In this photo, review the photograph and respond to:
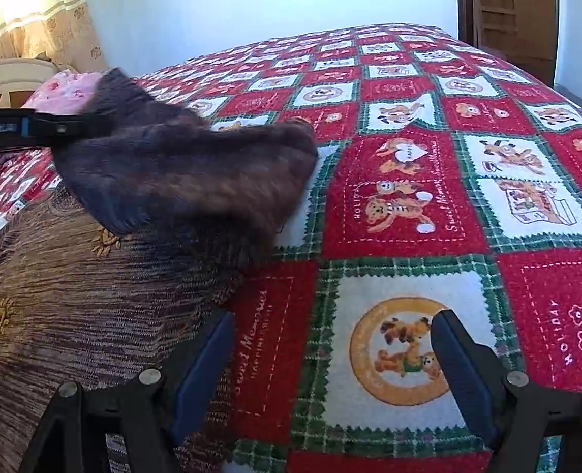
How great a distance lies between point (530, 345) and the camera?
0.097 meters

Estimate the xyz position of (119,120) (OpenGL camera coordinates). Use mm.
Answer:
(-111, 71, -167)

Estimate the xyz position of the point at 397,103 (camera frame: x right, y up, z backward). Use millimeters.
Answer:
(116, 150, -315)

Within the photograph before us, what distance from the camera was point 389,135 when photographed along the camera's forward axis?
25.9cm

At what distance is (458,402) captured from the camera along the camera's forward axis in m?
0.074

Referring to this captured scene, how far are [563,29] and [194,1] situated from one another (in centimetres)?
278.4

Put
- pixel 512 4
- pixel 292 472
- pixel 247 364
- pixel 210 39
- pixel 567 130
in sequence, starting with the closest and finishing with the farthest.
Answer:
pixel 292 472
pixel 247 364
pixel 567 130
pixel 512 4
pixel 210 39

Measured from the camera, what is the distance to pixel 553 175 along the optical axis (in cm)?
16.8

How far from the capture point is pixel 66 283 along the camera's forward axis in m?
0.200

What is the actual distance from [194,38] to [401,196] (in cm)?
234.3

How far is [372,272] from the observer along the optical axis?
0.509 feet

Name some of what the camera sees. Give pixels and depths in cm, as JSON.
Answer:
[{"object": "sweater", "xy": [74, 301], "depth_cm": 18.3}]

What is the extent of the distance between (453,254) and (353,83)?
337 millimetres

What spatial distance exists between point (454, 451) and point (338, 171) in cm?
20.0

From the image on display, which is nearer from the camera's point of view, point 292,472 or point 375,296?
point 292,472

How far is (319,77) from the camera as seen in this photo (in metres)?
0.451

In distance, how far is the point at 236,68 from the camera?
2.199 ft

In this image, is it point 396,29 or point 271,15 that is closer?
point 396,29
